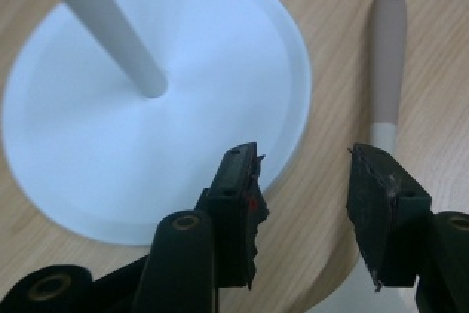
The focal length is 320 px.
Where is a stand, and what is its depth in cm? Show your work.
Pixel: (109, 160)
Opposite edges: (2, 114), (307, 114)
Apparent size = 307 - 2 = 305 px
Actual size ~ 20.6 cm
Distance = focal length * actual size / apparent size = 320 * 20.6 / 305 = 21.6 cm
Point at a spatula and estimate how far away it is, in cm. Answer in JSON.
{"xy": [383, 123], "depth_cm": 18.9}
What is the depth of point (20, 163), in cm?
20.6
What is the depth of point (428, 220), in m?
0.07
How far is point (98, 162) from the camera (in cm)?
20.4
